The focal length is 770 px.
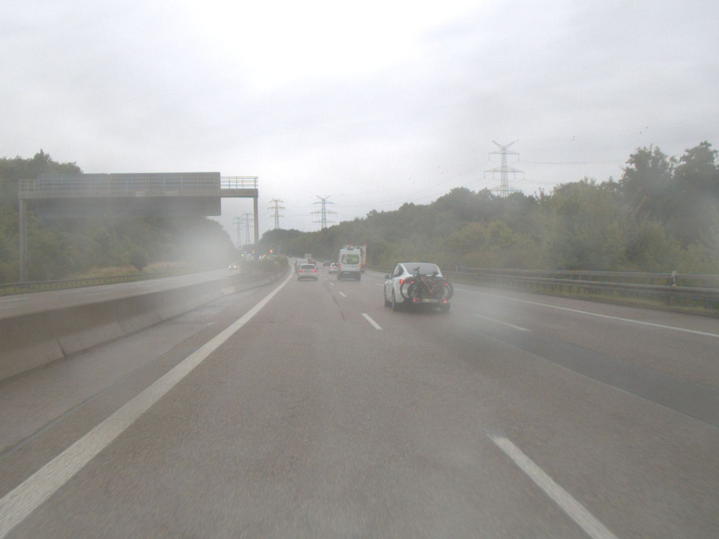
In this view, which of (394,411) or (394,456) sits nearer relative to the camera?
(394,456)

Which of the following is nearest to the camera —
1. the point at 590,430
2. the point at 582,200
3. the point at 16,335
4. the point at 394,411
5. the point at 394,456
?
the point at 394,456

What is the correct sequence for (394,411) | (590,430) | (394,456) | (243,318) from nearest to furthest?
(394,456) → (590,430) → (394,411) → (243,318)

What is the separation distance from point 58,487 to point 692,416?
6.16m

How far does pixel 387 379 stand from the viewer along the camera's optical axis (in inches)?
414

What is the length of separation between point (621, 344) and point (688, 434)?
338 inches

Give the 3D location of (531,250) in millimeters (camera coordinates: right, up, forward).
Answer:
(15928, 1674, 72445)

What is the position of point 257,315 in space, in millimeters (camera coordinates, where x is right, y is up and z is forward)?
(-3122, -1359, 23713)

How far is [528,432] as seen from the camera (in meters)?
7.21

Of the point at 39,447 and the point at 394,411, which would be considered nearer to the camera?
the point at 39,447

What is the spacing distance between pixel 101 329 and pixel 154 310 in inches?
209

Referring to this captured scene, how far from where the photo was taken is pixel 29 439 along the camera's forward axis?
6.76 meters

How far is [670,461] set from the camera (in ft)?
20.4

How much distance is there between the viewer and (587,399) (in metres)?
9.22

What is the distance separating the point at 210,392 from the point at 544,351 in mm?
7114

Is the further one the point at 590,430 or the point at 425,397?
the point at 425,397

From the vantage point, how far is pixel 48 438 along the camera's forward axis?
22.1 feet

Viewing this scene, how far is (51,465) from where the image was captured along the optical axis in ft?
19.2

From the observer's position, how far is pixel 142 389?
9.60 m

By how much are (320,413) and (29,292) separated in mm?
57440

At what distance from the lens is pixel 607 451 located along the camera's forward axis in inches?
256

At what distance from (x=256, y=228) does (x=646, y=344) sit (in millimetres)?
50768

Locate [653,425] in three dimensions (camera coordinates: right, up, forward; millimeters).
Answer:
(2844, -1447, 7638)
